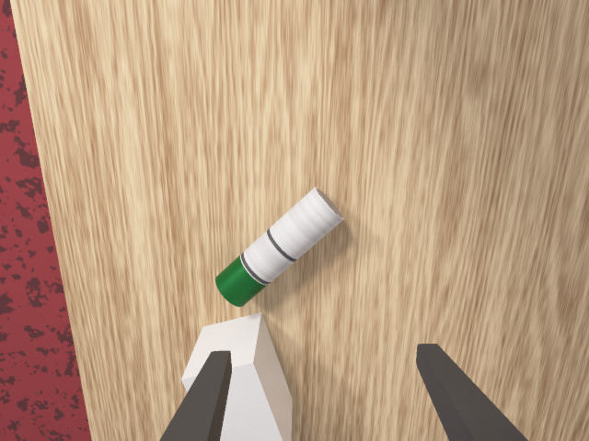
Looking down the gripper's axis, the fingertips are behind point (263,213) by 8.0 cm.
Looking down the gripper's axis, the fingertips are behind the battery at (278,247) by 6.0 cm.
The block at (250,381) lies roughly 6.3 cm from the fingertips.
